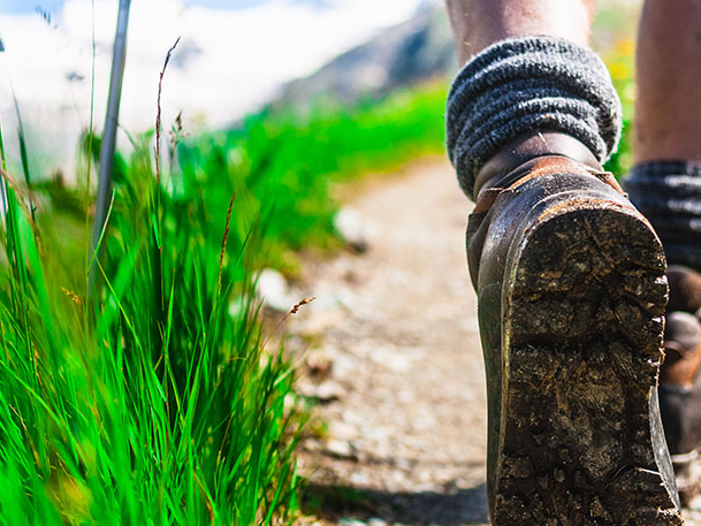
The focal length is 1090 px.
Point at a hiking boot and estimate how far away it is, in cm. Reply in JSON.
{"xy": [576, 401], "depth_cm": 64.7}
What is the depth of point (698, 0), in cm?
89.1
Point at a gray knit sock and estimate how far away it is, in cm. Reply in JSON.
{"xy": [528, 101], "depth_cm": 75.5}
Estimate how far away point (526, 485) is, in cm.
65.9
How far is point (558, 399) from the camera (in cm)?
64.8
